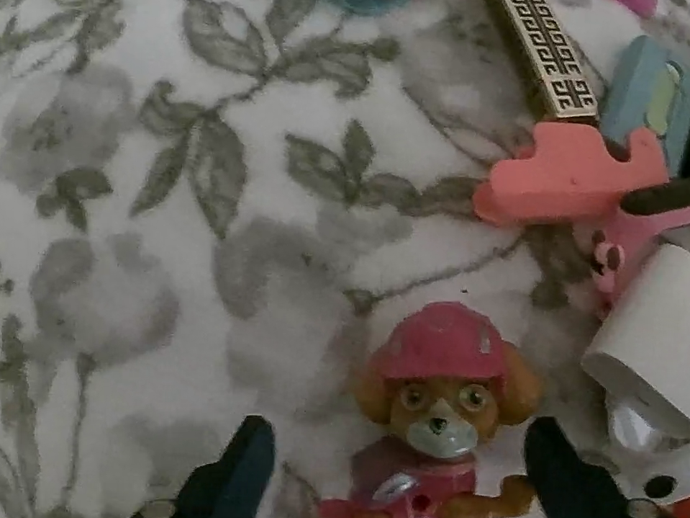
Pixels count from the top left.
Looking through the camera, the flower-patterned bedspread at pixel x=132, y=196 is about 12.9 cm away.
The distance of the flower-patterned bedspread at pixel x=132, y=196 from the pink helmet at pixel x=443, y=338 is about 11.5 cm.
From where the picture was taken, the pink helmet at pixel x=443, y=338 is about 10.2 cm away.
